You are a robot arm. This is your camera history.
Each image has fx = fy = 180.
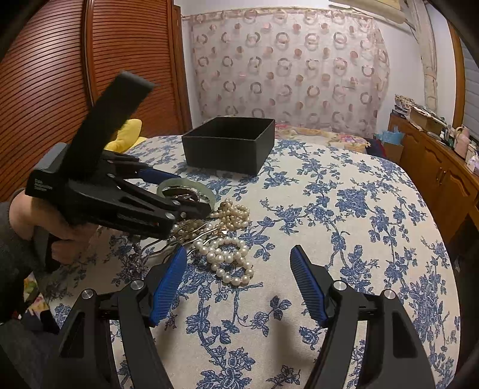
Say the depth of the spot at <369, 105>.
143.2 cm
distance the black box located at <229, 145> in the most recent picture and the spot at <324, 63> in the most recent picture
200.8 cm
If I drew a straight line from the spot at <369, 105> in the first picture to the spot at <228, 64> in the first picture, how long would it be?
166.7 cm
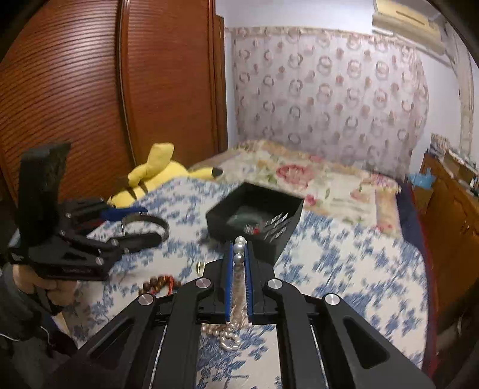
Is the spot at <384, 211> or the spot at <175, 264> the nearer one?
the spot at <175, 264>
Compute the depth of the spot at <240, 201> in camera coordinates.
38.2 cm
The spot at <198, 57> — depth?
94.4 cm
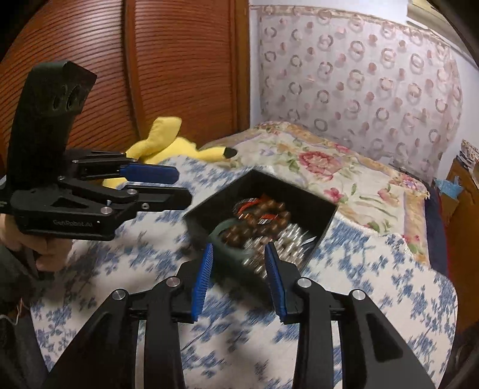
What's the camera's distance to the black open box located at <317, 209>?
21.3 cm
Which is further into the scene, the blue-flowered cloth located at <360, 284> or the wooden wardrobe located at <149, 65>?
the wooden wardrobe
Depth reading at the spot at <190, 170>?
37.3 cm
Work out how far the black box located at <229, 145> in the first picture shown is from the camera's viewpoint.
25.8 cm
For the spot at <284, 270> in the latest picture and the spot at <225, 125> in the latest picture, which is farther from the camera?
the spot at <225, 125> in the latest picture
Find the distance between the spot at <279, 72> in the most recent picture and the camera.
165.4 cm
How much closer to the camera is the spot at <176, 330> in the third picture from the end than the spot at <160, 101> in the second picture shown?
74.7 cm
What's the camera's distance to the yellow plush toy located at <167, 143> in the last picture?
62.1 cm
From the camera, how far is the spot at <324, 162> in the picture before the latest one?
127.0 cm
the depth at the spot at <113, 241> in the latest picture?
23.2 cm
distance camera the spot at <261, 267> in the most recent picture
17.9 cm
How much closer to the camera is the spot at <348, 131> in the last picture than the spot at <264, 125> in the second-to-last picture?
53.7 cm
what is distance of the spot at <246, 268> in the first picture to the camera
15.5 cm
